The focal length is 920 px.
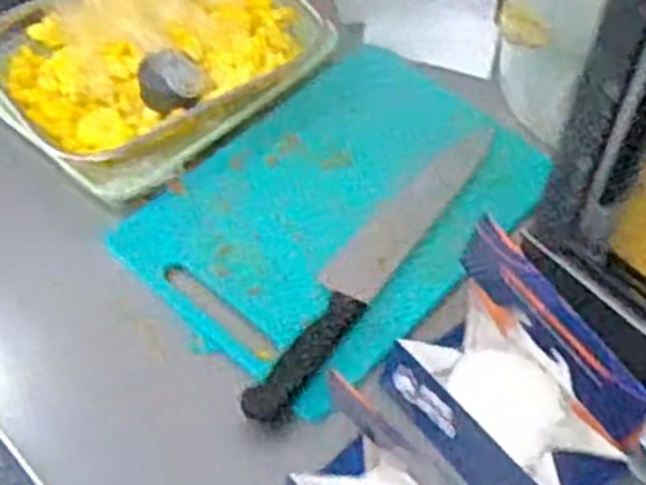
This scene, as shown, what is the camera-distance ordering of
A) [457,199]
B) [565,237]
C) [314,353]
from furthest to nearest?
[457,199] > [314,353] > [565,237]

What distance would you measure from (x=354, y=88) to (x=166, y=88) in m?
0.181

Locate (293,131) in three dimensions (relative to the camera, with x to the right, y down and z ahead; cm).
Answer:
(-2.8, -10.4, 86.5)

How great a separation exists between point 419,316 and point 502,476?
0.514 ft

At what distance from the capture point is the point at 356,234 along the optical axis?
0.790 meters

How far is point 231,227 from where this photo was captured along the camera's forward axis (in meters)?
0.799

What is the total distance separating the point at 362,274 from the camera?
0.767m

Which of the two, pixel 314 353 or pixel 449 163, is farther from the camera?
pixel 449 163

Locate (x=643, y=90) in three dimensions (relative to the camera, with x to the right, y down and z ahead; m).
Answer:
(0.167, -0.079, 0.472)

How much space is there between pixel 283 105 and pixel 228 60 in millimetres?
66

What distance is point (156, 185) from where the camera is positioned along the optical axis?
2.674ft

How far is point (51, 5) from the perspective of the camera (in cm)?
82.7

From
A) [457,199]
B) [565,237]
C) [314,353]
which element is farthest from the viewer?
[457,199]

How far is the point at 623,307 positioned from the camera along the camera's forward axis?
583 millimetres

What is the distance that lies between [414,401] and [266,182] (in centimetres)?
25.4

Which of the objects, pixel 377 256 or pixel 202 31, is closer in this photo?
pixel 377 256

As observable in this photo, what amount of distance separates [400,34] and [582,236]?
396 mm

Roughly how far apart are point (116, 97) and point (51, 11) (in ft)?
0.299

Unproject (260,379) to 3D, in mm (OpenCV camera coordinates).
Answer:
(-48, 105, 706)

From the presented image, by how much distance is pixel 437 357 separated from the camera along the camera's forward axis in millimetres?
688

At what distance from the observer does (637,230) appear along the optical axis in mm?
660

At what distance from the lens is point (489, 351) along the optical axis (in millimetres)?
701

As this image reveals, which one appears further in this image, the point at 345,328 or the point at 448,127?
the point at 448,127
